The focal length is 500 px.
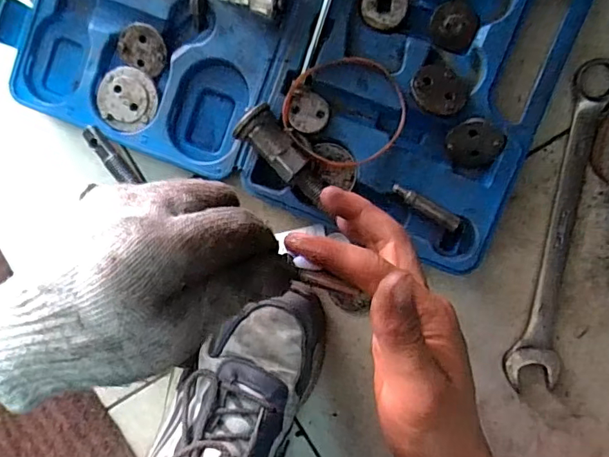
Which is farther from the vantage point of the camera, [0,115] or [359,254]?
[0,115]

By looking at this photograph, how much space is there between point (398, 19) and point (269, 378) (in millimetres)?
281

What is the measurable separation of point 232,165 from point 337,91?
99 mm

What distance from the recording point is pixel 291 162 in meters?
0.362

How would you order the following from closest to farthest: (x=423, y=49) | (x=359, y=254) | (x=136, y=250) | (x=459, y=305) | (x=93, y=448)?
1. (x=136, y=250)
2. (x=359, y=254)
3. (x=423, y=49)
4. (x=459, y=305)
5. (x=93, y=448)

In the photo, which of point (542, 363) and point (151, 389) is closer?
point (542, 363)

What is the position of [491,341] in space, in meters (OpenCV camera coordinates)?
(0.150, 0.090, 0.402)

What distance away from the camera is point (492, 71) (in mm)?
363

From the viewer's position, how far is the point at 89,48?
40.5cm

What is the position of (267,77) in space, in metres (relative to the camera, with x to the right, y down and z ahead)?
(-0.028, -0.115, 0.382)

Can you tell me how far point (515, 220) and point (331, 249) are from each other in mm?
222

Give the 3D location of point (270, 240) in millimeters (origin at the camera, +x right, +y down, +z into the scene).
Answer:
(-16, 5, 232)

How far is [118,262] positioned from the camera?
0.649ft

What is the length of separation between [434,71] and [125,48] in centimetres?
24.3

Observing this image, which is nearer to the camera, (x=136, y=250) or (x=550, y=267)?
(x=136, y=250)

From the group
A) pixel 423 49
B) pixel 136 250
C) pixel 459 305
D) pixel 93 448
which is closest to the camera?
pixel 136 250

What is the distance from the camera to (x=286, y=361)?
14.78 inches

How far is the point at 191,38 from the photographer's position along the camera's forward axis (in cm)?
39.8

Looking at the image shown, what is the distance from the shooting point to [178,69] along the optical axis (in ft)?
1.292

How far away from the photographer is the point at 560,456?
40.4 centimetres

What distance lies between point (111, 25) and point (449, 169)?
0.289 m

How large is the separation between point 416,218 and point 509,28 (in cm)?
15.3

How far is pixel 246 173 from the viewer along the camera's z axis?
38.9 cm
